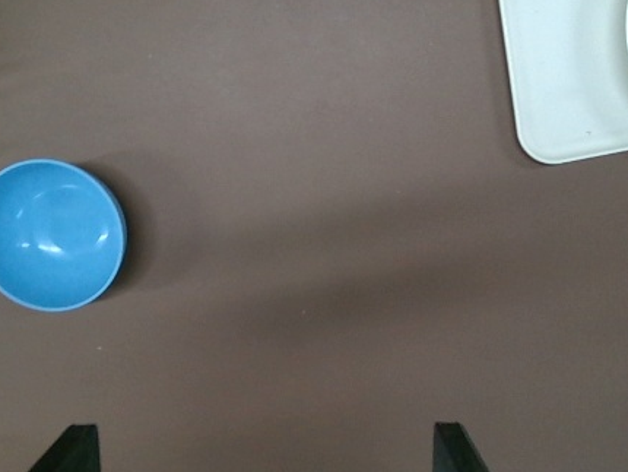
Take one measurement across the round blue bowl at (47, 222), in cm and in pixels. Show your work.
Physical size: about 13.4 cm
Edge pixels: (48, 160), (48, 310)
Size in the image = 310 - 160 = 150 px
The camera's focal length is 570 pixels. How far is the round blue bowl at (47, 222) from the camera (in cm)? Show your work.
Distance = focal length * physical size / size in the image = 570 * 13.4 / 150 = 50.9 cm
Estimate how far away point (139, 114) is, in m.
0.516
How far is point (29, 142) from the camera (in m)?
0.524
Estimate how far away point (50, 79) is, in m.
0.513
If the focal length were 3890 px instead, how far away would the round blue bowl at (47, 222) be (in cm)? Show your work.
Distance = focal length * physical size / size in the image = 3890 * 13.4 / 150 = 347.5 cm
